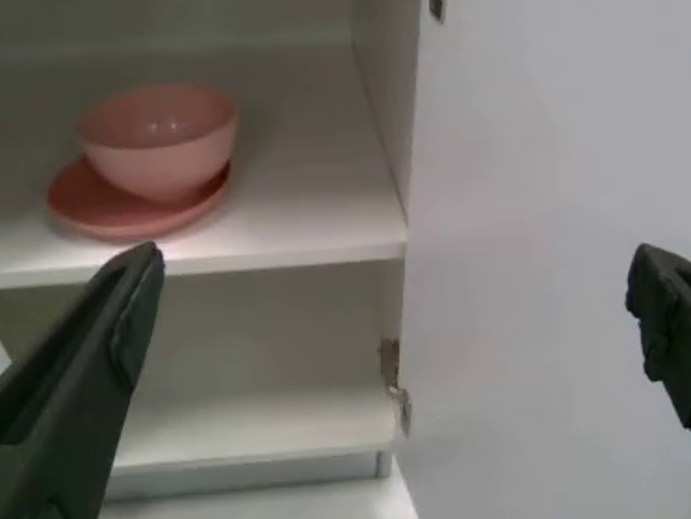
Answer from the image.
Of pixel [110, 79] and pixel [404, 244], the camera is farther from pixel [110, 79].
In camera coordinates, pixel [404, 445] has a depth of 62.6 centimetres.
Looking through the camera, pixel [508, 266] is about 31.9 centimetres away.
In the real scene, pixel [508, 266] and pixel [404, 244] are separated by 18.4 centimetres, point to point.
